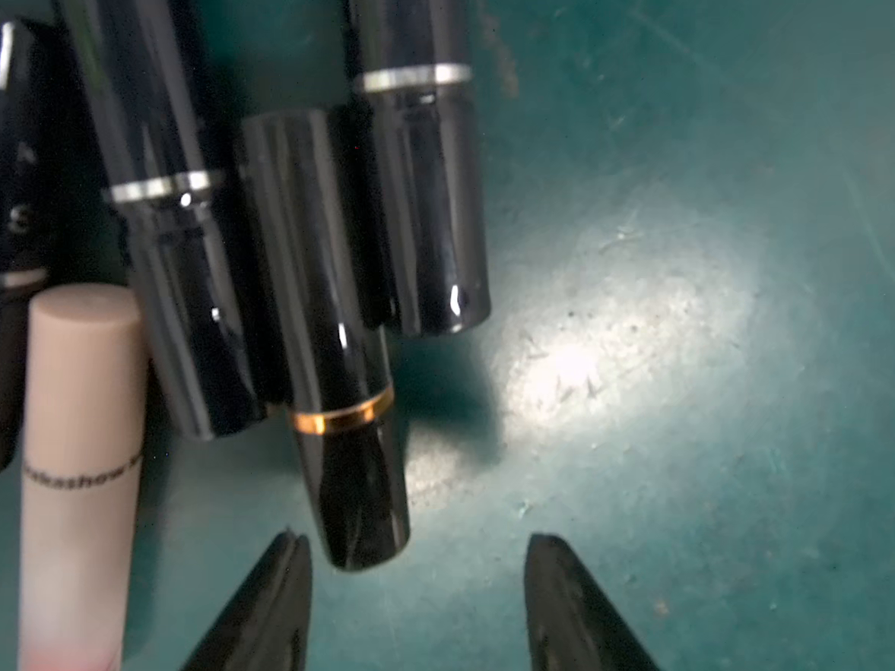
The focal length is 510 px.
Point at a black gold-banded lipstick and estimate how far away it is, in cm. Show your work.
Pixel: (309, 206)
Opposite edges: (290, 112), (374, 565)
Apparent span = sqrt((374 - 290)^2 + (565 - 112)^2) = 461 px
Real span ≈ 7.8 cm
Distance from the camera = focal length * real span / apparent span = 510 * 7.8 / 461 = 8.6 cm
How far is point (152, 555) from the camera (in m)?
0.116
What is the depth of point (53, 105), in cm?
8.3
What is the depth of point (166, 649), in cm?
12.2
